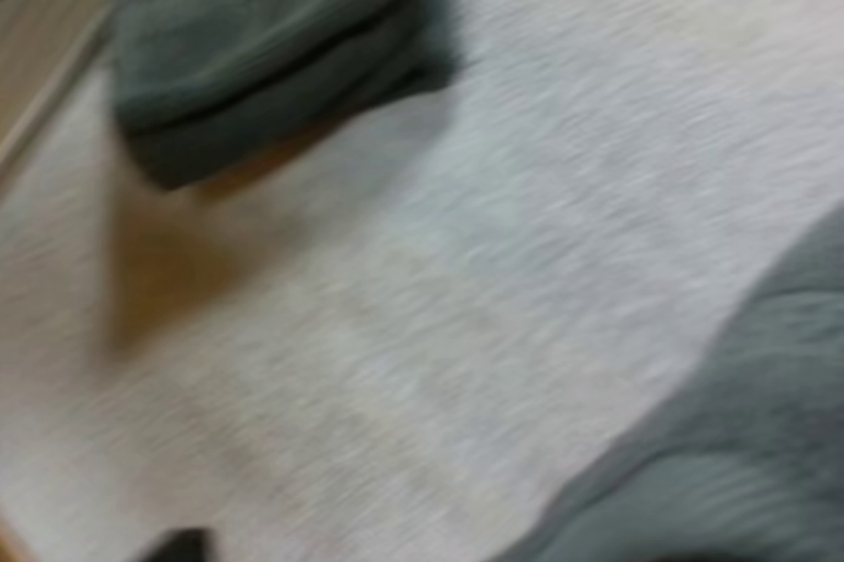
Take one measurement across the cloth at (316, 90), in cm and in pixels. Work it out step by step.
Physical size ≈ 13.2 cm
Edge pixels: (115, 90), (427, 90)
Size in the image = 427 − 115 = 312 px
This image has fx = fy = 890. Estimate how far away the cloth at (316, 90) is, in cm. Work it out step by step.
Distance from the camera = focal length × physical size ÷ size in the image = 890 × 13.2 ÷ 312 = 37.7 cm
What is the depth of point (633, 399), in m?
0.31
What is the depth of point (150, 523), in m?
0.40
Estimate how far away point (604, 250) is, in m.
0.33
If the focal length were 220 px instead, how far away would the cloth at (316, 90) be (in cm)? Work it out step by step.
Distance from the camera = focal length × physical size ÷ size in the image = 220 × 13.2 ÷ 312 = 9.3 cm
